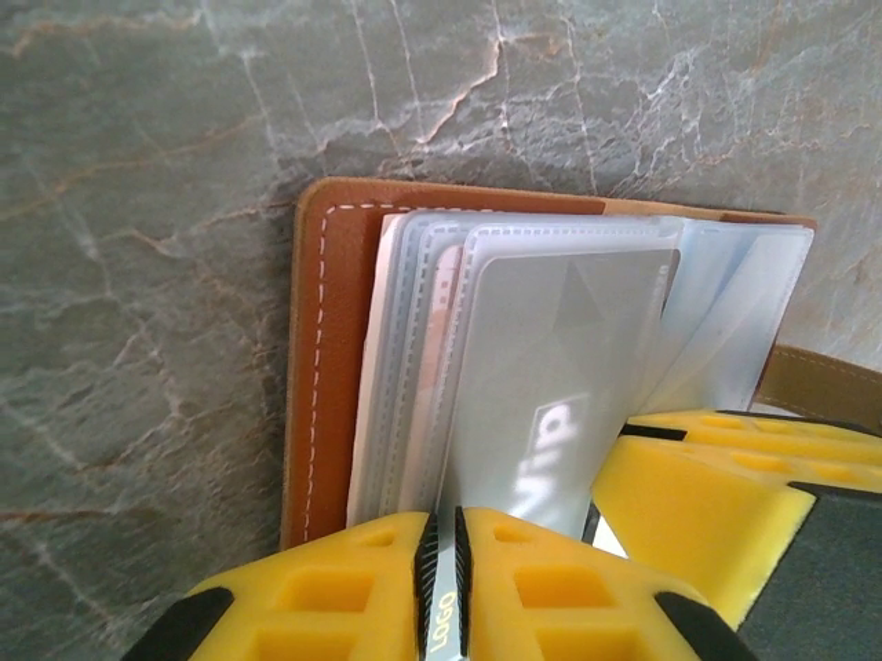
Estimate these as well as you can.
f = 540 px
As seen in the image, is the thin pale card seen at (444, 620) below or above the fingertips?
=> The thin pale card seen at (444, 620) appears below the fingertips in the image.
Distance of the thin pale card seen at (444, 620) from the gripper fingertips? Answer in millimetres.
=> The fingertips are 26 millimetres from the thin pale card seen at (444, 620).
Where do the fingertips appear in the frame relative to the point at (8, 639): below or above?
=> The fingertips appear above the point at (8, 639) in the frame.
